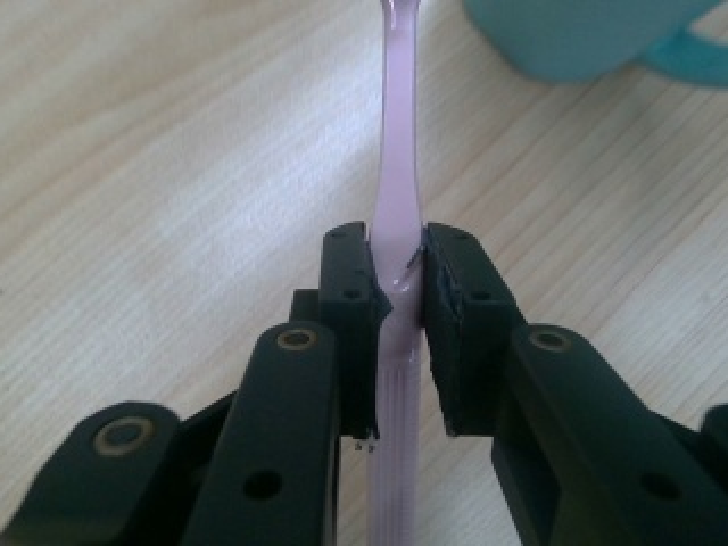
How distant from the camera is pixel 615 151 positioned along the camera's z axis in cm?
18.2

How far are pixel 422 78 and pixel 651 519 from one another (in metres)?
0.163

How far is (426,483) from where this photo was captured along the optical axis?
17.4cm

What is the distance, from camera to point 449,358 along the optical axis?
8.5 centimetres

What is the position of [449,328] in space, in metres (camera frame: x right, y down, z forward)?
(0.015, 0.010, 0.084)

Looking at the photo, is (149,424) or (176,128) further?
(176,128)

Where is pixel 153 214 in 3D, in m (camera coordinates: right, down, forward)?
(-0.073, -0.020, 0.172)

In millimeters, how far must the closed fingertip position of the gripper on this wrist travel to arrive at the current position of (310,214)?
73

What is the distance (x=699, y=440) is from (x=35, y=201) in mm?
196

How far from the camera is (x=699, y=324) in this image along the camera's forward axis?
182mm

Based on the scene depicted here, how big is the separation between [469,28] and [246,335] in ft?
0.452

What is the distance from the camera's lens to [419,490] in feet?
0.569

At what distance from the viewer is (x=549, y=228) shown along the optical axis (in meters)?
0.180

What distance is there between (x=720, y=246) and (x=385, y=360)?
0.156 metres

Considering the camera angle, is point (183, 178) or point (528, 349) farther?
point (183, 178)

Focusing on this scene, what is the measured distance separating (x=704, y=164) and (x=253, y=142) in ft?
0.549

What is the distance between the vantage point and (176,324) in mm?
171

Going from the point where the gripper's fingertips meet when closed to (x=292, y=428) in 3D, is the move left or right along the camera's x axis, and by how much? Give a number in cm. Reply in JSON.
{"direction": "left", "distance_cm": 1.8}

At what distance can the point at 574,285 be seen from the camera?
17.9cm

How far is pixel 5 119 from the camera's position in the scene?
17.1 cm

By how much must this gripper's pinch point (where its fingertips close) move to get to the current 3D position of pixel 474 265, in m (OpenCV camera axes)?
(0.010, -0.003, -0.022)

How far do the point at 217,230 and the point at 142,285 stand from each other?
0.032 m

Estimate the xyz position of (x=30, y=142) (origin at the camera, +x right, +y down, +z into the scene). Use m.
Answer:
(-0.116, -0.046, 0.171)

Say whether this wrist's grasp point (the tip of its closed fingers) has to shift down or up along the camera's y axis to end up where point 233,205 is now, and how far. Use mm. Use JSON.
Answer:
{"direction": "up", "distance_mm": 26}
